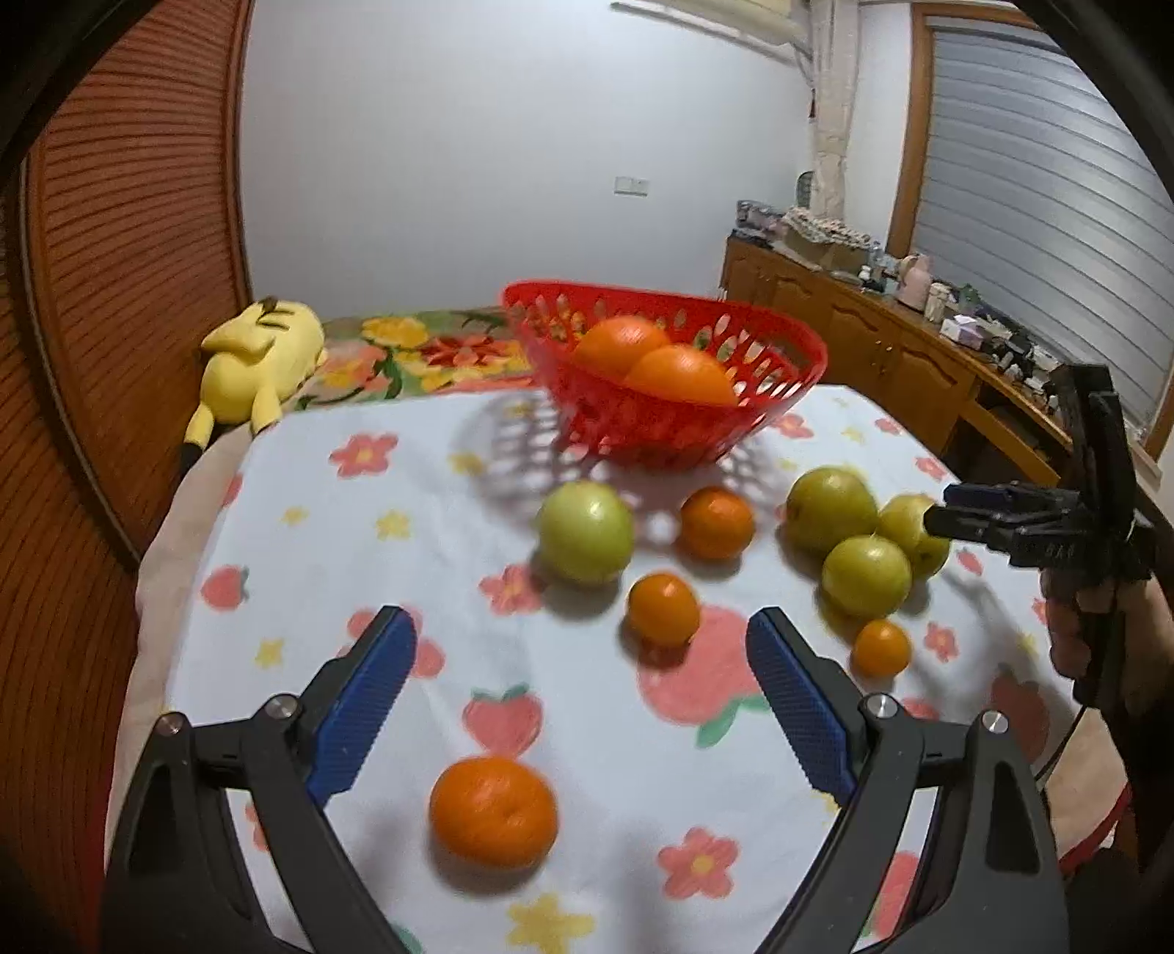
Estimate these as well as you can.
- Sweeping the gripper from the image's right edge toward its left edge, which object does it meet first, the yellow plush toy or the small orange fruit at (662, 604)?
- The small orange fruit.
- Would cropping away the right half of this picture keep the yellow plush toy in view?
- Yes.
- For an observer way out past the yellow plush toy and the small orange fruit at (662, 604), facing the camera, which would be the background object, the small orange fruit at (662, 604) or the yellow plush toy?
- The small orange fruit.
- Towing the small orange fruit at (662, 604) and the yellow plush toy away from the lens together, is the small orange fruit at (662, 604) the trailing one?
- Yes.
